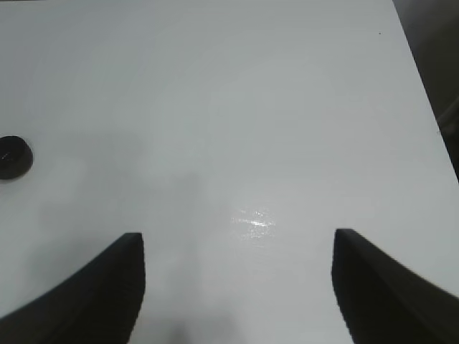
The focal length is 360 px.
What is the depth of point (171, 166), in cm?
40.8
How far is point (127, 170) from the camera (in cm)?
40.3
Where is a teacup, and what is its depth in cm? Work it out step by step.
Pixel: (13, 155)
Edges: (16, 136), (16, 178)
Apparent size = 178 − 136 = 42 px
True size ≈ 4.5 cm
Depth = focal length × true size ÷ apparent size = 360 × 4.5 ÷ 42 = 38.6 cm
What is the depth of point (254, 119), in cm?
45.3
